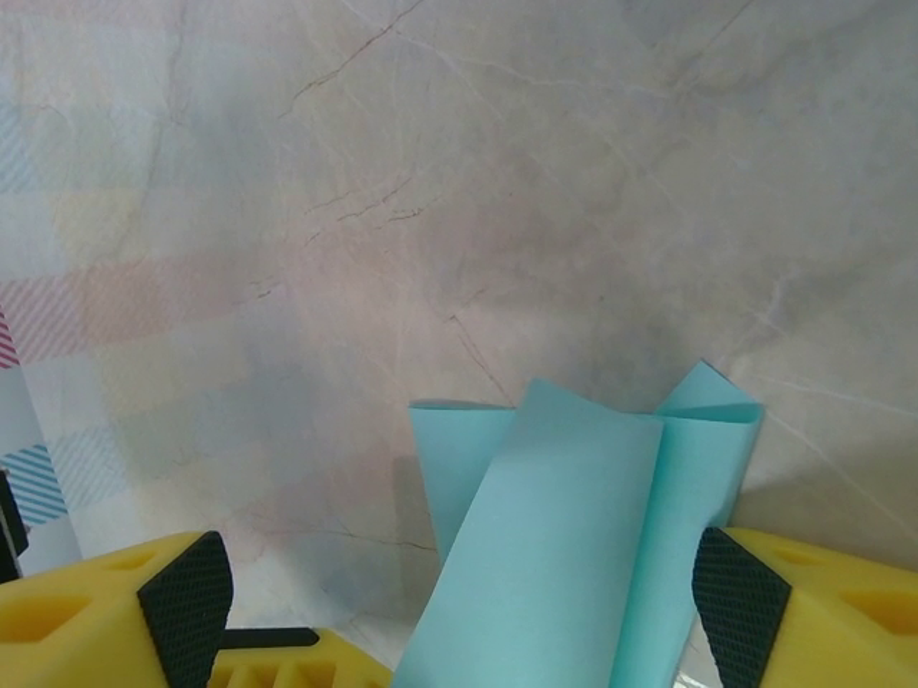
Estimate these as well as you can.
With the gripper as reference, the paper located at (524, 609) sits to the right.
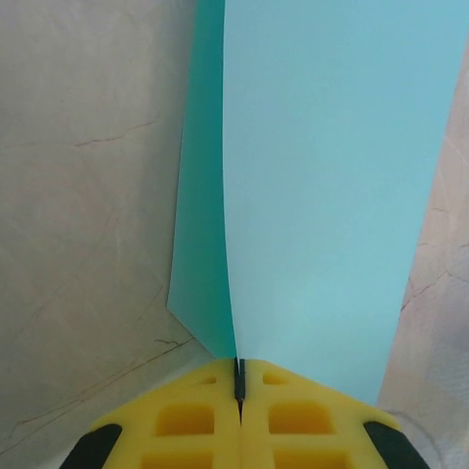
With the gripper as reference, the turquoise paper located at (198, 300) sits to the left.
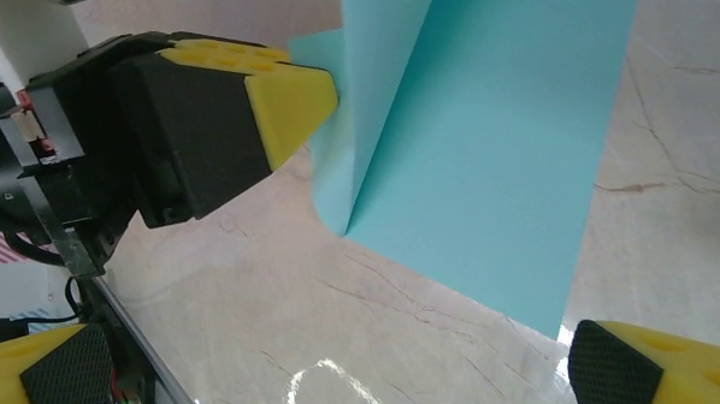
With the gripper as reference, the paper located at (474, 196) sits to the right.
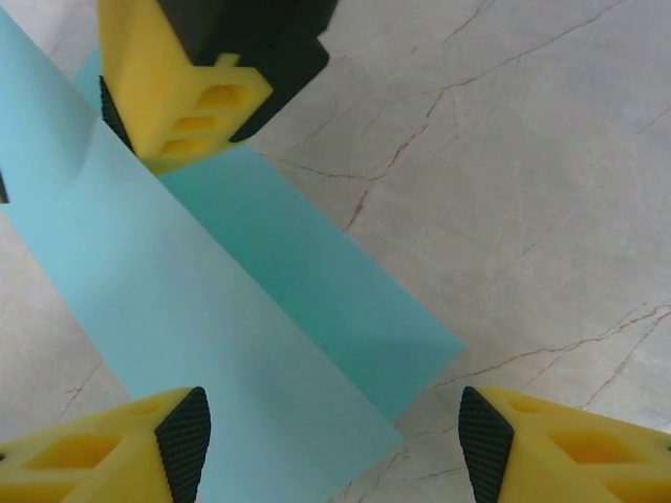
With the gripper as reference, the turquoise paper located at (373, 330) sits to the right.
